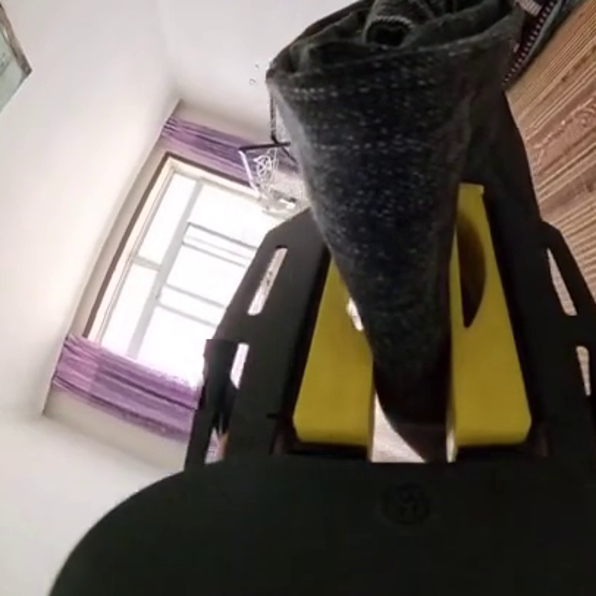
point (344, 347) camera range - 83 millimeters
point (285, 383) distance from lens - 79 millimeters
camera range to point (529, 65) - 917 millimeters
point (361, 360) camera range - 80 millimeters
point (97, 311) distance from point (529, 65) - 6660 millimeters
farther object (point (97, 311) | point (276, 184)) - Point (97, 311)
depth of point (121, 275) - 6467 millimeters
